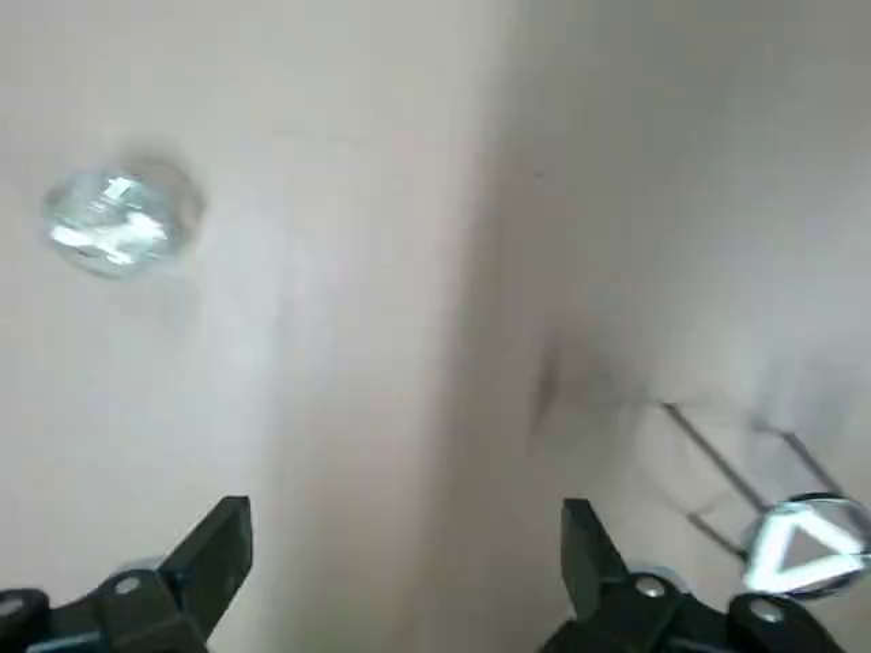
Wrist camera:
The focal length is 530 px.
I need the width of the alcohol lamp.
0.107 metres
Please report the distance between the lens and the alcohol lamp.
0.403 metres
